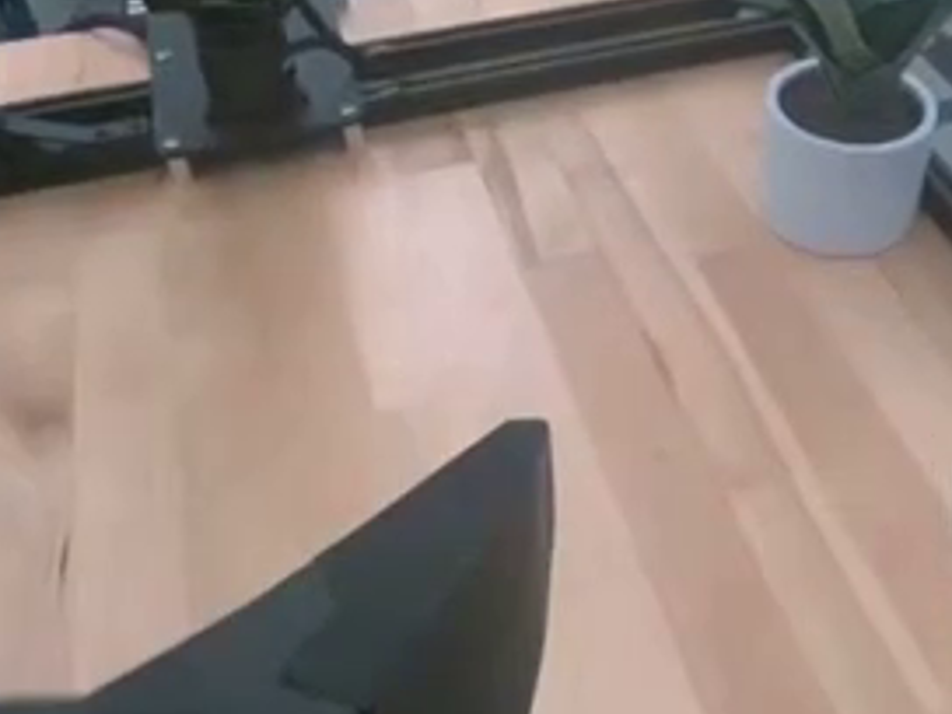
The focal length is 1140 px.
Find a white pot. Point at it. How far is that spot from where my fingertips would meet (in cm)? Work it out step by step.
Where the fingertips would meet: pixel (759, 500), depth ≈ 10.9 cm
White pot: pixel (841, 187), depth ≈ 62.2 cm
Ahead = object depth - fingertip depth = 62.2 - 10.9 = 51.3 cm
Right of the fingertips ≈ 9.5 cm
Down from the fingertips ≈ -8.3 cm
Total distance = √(ahead² + right² + down²) = √(51.3² + 9.5² + (-8.3)²) = 52.8 cm
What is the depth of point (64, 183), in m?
0.701
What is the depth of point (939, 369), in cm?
58.5
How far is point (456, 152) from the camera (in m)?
0.726
